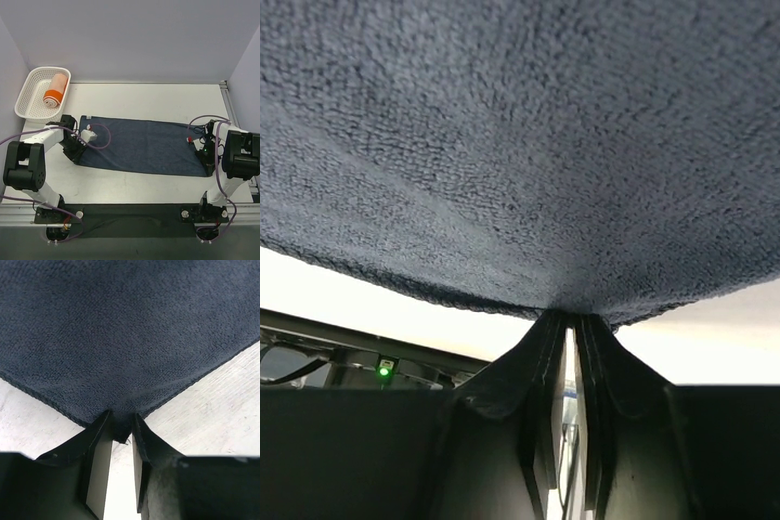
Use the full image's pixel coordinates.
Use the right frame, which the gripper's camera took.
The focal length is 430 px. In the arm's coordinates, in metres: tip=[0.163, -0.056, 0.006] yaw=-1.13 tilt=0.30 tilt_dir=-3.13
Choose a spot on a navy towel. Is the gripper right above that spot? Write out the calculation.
Navy towel: pixel (573, 142)
Where the gripper would land: (562, 311)
Offset right in the picture ≈ 0.002 m
Offset up in the picture ≈ 0.090 m
Picture right, in the arm's axes = (cos(yaw), sin(yaw)) = (cos(-1.13), sin(-1.13)) = (0.427, -0.904)
Picture up, in the arm's axes = (-sin(yaw), cos(yaw)) = (0.904, 0.427)
Move = offset right * picture right + offset up * picture up = 0.002 * (0.427, -0.904) + 0.090 * (0.904, 0.427) = (0.082, 0.037) m
Target = tip + move = (0.163, -0.056) + (0.082, 0.037) = (0.245, -0.019) m
Distance to move = sqrt(0.082^2 + 0.037^2) = 0.090 m
Lined up (within 0.02 m)? 0.090 >= 0.02, so no
